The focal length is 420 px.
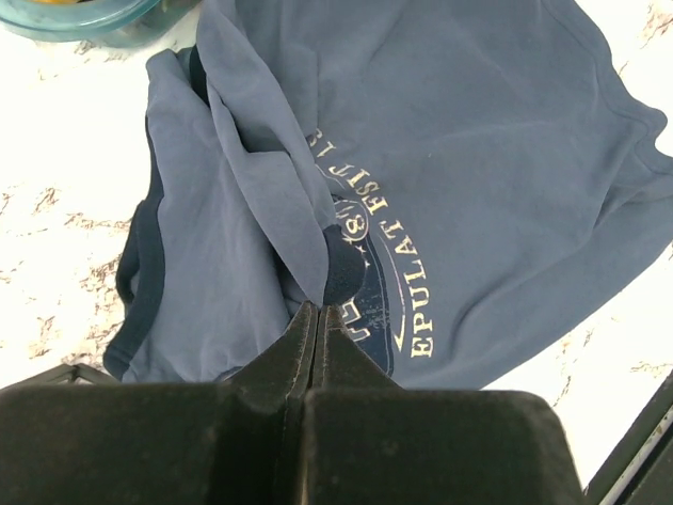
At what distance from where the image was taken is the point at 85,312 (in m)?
0.31

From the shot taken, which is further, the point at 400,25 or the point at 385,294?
the point at 400,25

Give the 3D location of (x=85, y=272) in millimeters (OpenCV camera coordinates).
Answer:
(-189, 15, 314)

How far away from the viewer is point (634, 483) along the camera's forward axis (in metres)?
0.35

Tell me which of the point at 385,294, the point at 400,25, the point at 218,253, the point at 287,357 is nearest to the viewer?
the point at 287,357

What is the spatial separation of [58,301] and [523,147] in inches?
14.92

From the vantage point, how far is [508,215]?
13.09 inches

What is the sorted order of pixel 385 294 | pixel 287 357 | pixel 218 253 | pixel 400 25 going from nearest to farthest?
pixel 287 357, pixel 218 253, pixel 385 294, pixel 400 25

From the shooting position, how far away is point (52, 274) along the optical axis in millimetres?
312

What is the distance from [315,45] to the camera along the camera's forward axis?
1.014ft

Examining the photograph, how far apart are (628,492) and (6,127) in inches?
22.94

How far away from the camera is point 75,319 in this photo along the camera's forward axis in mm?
313

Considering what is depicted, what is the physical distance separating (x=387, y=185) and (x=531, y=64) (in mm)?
158

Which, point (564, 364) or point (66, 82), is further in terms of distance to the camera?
point (564, 364)

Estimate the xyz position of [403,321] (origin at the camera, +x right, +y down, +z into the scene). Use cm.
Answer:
(5.0, 5.1, 30.8)

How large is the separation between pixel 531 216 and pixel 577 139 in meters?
0.08

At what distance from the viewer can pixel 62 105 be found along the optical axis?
313 mm

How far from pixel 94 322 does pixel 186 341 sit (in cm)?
9.1

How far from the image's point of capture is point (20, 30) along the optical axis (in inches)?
9.53

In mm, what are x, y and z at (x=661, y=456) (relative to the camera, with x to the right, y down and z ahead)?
(283, 177, 355)

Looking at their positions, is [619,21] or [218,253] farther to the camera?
[619,21]

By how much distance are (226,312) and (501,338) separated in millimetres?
215

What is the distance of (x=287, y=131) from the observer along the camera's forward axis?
0.798 ft
